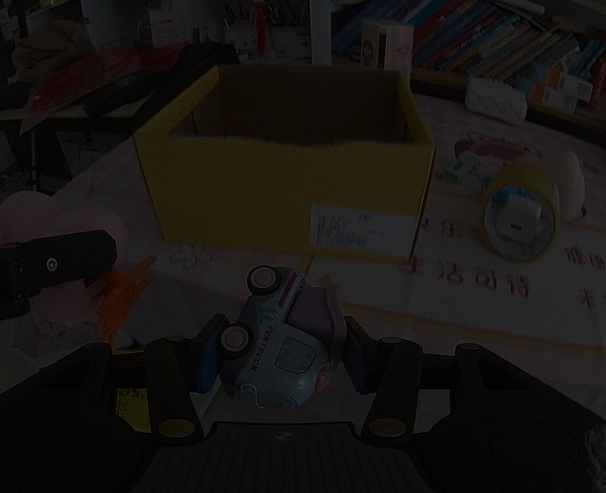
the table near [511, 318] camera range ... 27cm
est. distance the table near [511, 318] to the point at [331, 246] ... 18cm
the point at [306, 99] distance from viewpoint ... 43cm
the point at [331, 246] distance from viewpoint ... 32cm
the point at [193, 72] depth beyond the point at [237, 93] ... 24cm
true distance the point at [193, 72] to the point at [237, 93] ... 33cm
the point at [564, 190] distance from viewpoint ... 33cm
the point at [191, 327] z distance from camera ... 35cm
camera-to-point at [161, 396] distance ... 6cm
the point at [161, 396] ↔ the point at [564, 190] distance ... 43cm
